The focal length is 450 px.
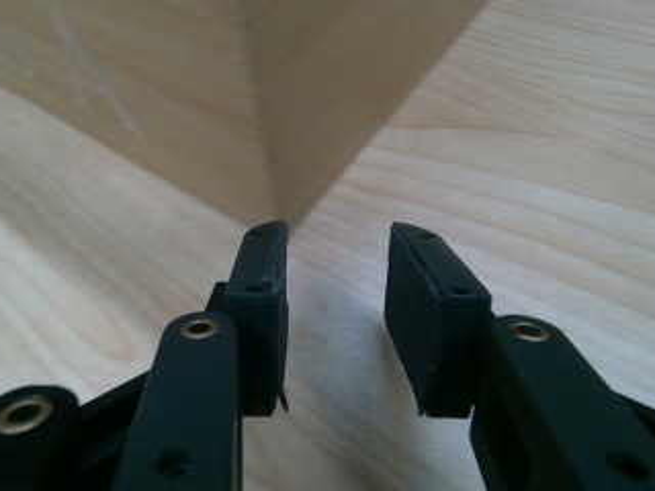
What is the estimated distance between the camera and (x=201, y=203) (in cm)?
13.9

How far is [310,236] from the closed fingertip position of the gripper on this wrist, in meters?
0.022

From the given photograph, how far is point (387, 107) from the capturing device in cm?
15.4

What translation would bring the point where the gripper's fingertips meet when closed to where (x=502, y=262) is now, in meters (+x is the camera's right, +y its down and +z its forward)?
(0.046, -0.002, 0.013)

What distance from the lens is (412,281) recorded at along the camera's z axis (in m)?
0.083

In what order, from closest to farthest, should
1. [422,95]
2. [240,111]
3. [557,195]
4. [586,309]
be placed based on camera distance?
1. [240,111]
2. [586,309]
3. [557,195]
4. [422,95]

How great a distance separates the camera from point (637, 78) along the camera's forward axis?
168 millimetres

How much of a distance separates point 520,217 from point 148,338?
11.1 centimetres

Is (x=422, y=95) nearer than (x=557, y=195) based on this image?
No

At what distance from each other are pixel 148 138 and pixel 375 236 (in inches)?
2.88

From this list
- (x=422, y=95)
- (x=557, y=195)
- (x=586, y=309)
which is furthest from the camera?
(x=422, y=95)

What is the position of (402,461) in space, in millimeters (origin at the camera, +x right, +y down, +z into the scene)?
(16, 47, 98)

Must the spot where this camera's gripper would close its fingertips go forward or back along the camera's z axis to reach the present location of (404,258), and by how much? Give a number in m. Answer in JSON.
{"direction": "back", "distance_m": 0.025}

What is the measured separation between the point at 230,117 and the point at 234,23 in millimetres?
24

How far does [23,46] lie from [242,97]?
0.094 metres

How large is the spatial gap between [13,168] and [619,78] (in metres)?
0.221

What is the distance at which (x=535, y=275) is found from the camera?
124 mm

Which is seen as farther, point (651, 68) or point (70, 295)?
point (651, 68)

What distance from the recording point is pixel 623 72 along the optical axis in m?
0.170

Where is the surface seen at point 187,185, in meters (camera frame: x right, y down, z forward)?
(-0.044, -0.019, 0.137)

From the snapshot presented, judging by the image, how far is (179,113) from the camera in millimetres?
109

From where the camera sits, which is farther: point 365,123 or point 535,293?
point 365,123

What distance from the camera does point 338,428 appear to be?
0.334 ft

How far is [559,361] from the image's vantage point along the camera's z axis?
6.4 cm

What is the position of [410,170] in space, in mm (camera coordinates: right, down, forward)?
(26, -24, 145)

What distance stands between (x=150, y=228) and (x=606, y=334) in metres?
0.128

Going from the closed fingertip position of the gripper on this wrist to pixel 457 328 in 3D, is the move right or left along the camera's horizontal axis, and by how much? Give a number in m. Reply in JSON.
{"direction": "right", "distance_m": 0.018}
